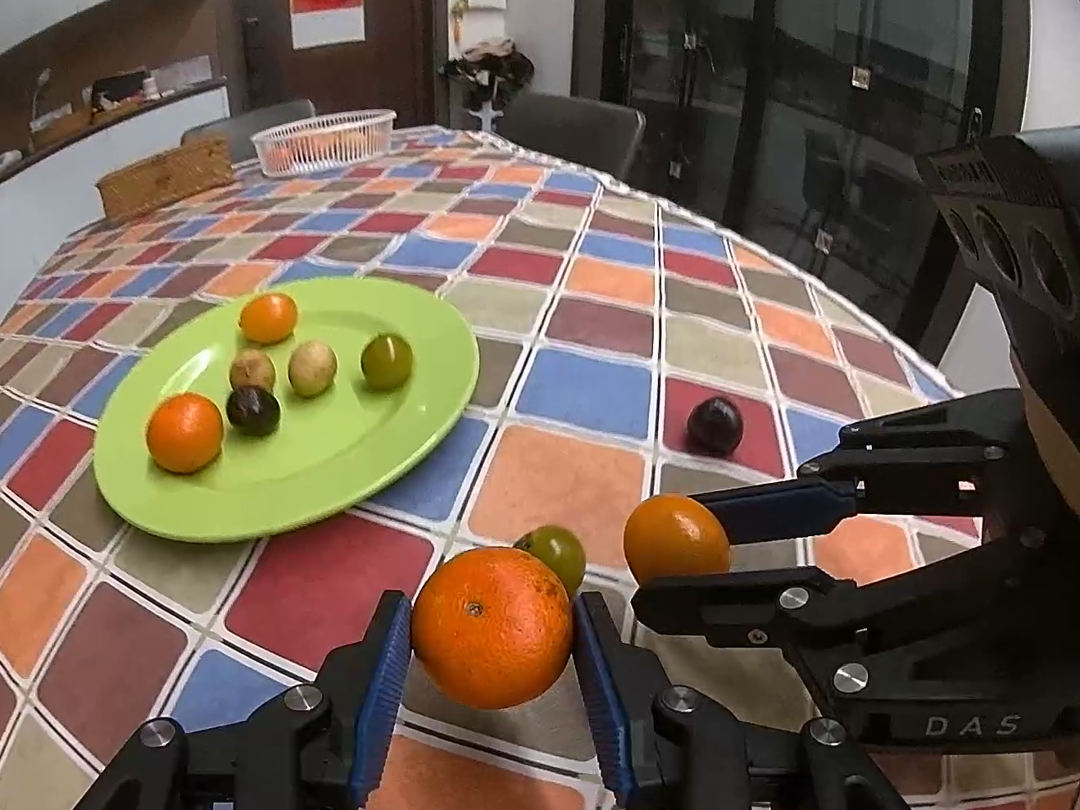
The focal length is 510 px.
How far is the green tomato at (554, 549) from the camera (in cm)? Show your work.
Physical span ≈ 2.4 cm
Edges: (533, 530), (584, 576)
Apparent span = sqrt((584 - 533)^2 + (576 - 530)^2) = 69 px
Depth = focal length * physical span / apparent span = 510 * 2.4 / 69 = 17.7 cm
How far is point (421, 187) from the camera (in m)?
0.557
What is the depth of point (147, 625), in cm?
16.6
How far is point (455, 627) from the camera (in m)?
0.109
